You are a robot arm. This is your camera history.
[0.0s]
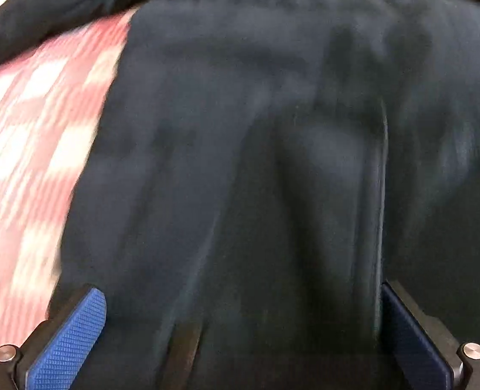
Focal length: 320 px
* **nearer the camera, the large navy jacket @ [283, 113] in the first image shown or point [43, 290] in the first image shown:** The large navy jacket @ [283, 113] in the first image shown
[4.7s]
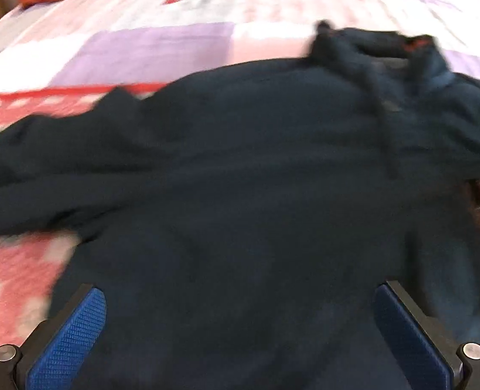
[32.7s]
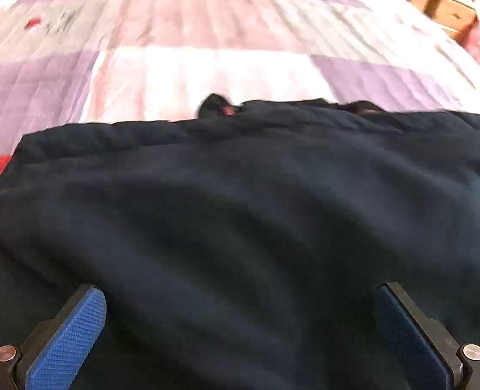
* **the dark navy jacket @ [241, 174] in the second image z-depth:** 0.261 m
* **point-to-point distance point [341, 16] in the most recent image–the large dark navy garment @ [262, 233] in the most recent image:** 0.643 m
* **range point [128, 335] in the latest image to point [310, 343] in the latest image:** 0.065 m
